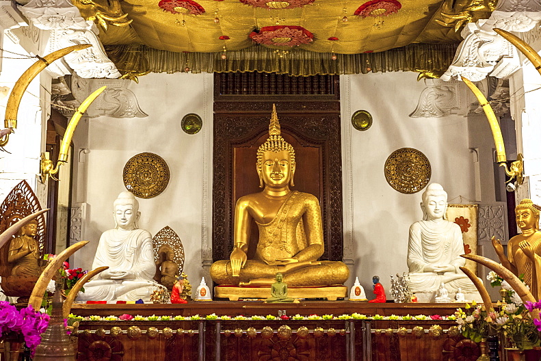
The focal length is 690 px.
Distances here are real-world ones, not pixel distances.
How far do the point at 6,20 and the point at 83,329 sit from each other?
242 centimetres

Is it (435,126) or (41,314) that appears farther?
(435,126)

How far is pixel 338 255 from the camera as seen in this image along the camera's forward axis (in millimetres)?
8339

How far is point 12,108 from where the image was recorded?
5276 mm

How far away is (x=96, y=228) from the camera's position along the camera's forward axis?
8.44 m

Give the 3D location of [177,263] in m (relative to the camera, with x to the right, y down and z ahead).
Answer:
(-1.12, 1.00, 8.29)

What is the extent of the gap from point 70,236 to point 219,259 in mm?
1859

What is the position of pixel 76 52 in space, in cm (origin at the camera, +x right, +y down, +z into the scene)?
(-194, -127, 684)

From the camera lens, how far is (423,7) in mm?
6498

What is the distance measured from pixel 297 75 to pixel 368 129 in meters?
1.26

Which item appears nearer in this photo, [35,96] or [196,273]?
[35,96]

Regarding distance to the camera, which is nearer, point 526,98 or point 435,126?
point 526,98

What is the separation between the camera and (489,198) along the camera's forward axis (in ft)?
27.5

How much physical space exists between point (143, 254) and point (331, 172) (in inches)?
102

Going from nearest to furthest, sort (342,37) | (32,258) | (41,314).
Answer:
1. (41,314)
2. (32,258)
3. (342,37)

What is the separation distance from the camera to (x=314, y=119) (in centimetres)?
863

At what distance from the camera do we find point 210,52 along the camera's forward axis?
789 cm

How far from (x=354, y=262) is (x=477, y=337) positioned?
12.5 feet

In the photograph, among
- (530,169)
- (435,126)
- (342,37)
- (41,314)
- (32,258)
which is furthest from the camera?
(435,126)

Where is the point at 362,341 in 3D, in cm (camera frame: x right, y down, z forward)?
(68, 119, 513)

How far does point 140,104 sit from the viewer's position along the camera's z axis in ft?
28.5

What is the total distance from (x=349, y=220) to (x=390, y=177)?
29.7 inches

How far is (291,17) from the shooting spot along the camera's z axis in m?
6.75
